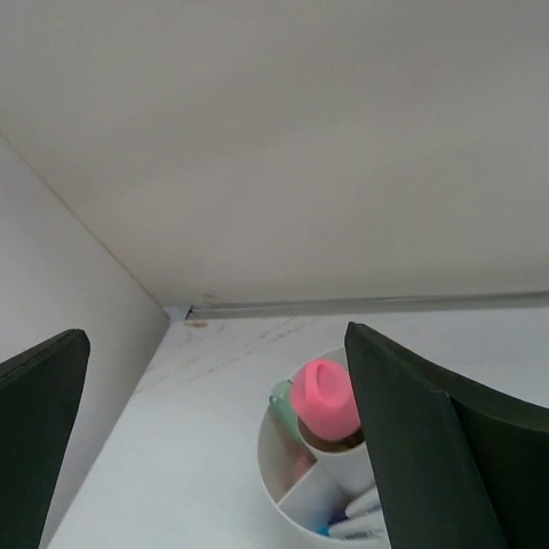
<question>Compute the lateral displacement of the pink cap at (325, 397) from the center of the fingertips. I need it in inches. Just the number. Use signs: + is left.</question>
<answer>-2.5</answer>
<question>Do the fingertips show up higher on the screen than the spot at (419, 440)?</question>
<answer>yes</answer>
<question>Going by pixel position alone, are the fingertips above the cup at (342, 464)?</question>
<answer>yes</answer>
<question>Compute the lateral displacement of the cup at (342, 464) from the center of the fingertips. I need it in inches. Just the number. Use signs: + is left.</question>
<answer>-3.0</answer>
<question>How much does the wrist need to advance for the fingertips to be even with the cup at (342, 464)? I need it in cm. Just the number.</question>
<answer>1.2</answer>
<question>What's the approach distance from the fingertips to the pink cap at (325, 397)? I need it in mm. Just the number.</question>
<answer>39</answer>
